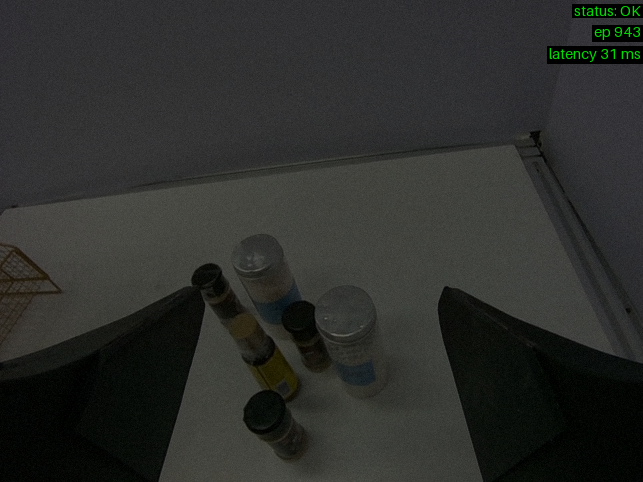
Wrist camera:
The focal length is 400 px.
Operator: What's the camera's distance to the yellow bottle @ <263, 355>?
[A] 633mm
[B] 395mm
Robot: B
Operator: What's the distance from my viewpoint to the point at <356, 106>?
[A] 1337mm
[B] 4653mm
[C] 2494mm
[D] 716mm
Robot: D
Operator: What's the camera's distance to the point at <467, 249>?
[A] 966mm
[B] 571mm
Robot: B
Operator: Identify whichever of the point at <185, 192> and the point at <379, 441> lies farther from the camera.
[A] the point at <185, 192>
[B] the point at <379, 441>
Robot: A
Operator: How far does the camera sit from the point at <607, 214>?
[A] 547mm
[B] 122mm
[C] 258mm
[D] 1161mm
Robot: A
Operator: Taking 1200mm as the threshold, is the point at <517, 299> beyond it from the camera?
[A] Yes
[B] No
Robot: B
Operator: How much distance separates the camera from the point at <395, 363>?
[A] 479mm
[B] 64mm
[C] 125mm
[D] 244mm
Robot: A
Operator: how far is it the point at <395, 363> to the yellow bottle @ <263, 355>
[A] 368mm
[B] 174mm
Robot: B
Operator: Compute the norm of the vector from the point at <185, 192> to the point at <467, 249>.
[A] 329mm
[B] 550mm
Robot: B
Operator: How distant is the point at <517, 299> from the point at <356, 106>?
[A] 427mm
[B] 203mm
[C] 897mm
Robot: A
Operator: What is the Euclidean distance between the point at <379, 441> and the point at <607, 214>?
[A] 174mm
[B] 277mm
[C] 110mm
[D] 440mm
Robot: D
